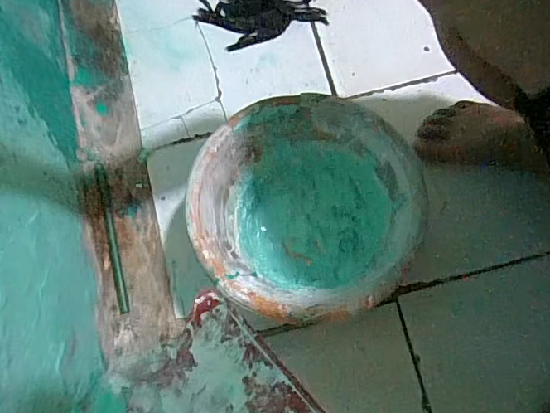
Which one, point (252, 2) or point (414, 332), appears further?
point (252, 2)

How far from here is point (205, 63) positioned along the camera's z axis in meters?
0.727

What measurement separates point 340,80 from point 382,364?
42.6 centimetres

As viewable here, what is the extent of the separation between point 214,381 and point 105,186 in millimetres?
457

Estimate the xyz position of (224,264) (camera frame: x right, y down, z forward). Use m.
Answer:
(-0.053, 0.062, 0.500)

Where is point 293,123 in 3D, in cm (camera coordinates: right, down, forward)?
(2.2, -9.7, 54.2)

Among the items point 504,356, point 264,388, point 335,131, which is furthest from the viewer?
point 504,356

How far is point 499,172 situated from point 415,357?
0.286 m

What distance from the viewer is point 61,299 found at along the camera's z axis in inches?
20.56

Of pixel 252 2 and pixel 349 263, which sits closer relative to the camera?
pixel 349 263

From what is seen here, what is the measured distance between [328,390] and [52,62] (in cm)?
61.0

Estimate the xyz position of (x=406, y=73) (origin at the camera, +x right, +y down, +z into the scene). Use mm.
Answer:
(206, -209, 713)

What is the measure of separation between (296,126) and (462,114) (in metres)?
0.271

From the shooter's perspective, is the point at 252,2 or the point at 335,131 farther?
the point at 252,2

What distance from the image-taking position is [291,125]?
544 millimetres

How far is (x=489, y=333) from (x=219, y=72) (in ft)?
1.808

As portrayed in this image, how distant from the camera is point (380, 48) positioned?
72.8 cm

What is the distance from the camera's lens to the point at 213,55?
0.727m

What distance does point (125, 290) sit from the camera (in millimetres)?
657

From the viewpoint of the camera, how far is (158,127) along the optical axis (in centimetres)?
70.7

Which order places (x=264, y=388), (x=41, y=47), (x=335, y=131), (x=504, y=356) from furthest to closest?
(x=41, y=47) > (x=504, y=356) > (x=335, y=131) > (x=264, y=388)

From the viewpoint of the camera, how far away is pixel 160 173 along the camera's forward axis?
69.1 centimetres

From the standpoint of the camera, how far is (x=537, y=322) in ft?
1.996
